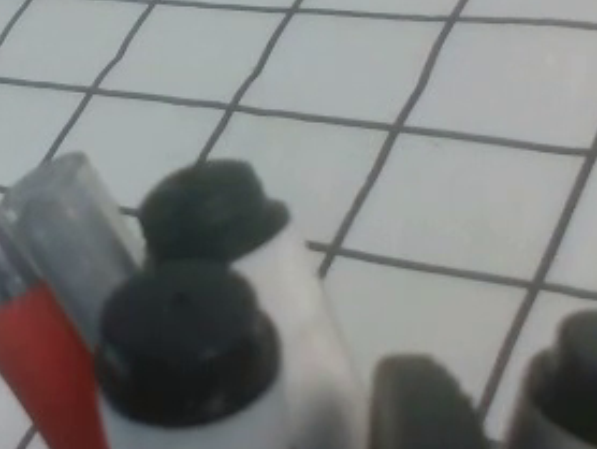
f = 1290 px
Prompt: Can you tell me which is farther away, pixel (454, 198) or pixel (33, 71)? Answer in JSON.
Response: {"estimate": "pixel (33, 71)"}

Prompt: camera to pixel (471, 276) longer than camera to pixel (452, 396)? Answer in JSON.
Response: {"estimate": true}

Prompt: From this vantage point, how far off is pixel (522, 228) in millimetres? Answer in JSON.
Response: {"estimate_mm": 299}

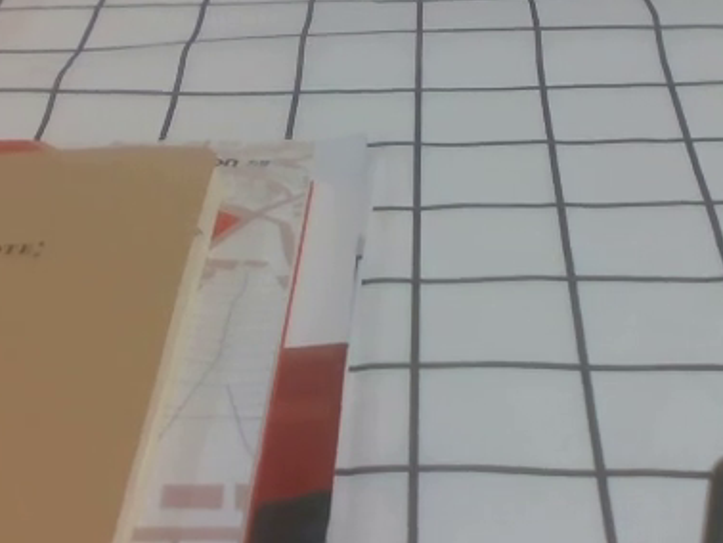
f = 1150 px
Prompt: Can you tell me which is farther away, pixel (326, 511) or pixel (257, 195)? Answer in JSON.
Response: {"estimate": "pixel (257, 195)"}

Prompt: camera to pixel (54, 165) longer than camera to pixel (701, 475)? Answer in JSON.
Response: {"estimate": true}

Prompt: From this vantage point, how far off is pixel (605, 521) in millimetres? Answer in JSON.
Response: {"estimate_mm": 282}

